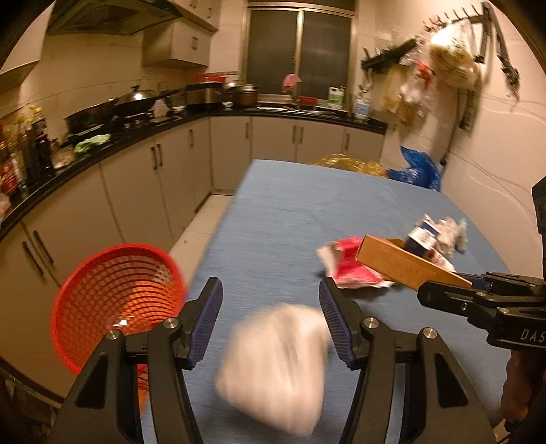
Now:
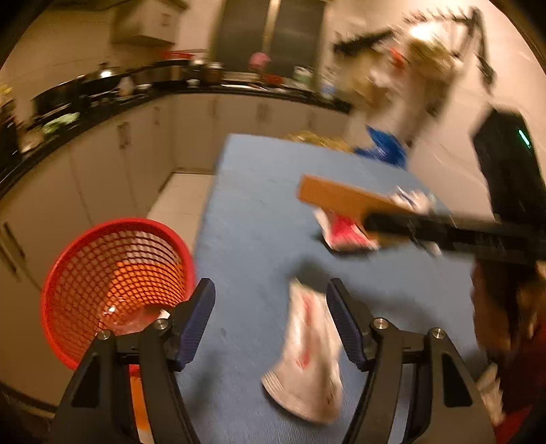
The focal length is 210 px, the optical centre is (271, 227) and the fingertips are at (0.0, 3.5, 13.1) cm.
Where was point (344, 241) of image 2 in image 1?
[349, 281]
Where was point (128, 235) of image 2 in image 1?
[139, 260]
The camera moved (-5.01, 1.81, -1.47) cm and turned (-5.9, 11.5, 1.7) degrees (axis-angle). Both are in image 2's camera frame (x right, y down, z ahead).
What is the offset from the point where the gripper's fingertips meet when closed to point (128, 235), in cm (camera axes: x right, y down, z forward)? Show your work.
In image 1: (139, 260)
Lens distortion: large, but it mostly cancels out here
Corrected for the turn = (139, 260) rotated by (5.9, -11.5, -1.7) degrees = (74, 247)
Parallax in x = 74 - 128 = -54 px
Pixels from centre = 74 - 271 = -197 px
Depth = (focal length · move right - pixels from centre · move ahead) / parallax = (210 · (-5.01) - (-197) · (-1.47)) / (-54) = (-1052.1 - 289.59) / (-54) = -1341.69 / (-54) = 24.8 cm
Right of the camera ≈ -20.2 cm
Down from the camera ≈ 1.2 cm
From the fingertips = (right, down, depth) - fingertips = (-20.2, 1.2, 24.8) - (0.0, 3.5, 13.1) = (-20.2, -2.3, 11.7) cm
Would the fingertips close on that exact spot? no
